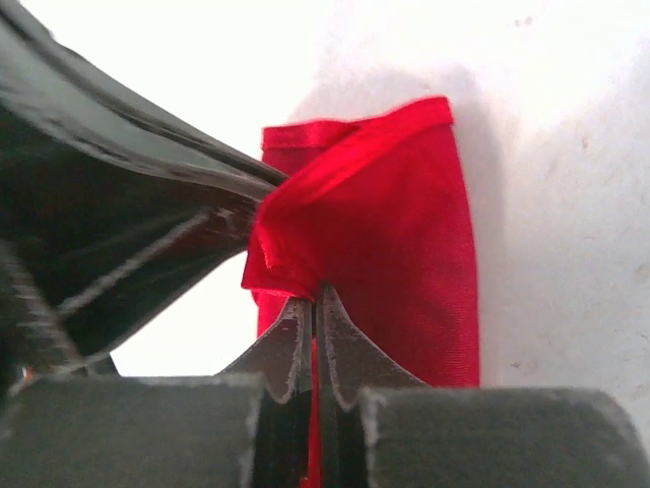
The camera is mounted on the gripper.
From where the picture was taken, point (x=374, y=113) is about 14.8 centimeters away.
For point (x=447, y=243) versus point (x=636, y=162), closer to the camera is point (x=636, y=162).
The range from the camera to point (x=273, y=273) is 12.3 centimeters.
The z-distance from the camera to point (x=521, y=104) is 11.7 centimeters.
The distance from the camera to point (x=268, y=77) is 18.3 centimeters.
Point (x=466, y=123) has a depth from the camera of 12.7 centimeters.
